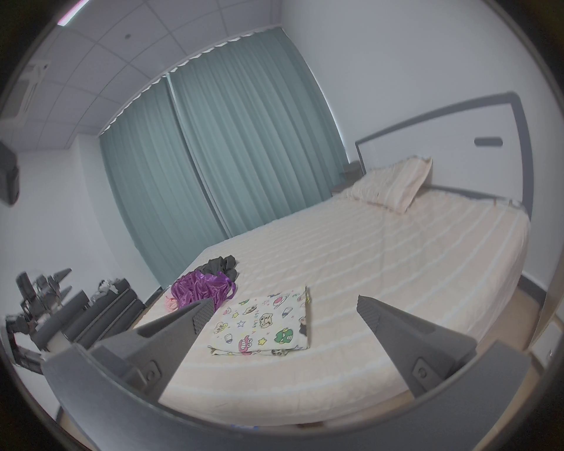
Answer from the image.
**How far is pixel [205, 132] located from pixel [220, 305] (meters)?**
~1.83 m

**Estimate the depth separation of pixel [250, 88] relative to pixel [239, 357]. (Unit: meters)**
~1.08 m

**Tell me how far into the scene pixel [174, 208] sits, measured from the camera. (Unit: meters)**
~1.73 m

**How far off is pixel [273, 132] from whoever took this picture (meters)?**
~1.57 m

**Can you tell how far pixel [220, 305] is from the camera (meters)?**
~0.55 m

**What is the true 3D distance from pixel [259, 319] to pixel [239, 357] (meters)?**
~0.12 m

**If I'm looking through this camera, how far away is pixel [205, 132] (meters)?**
~1.51 m

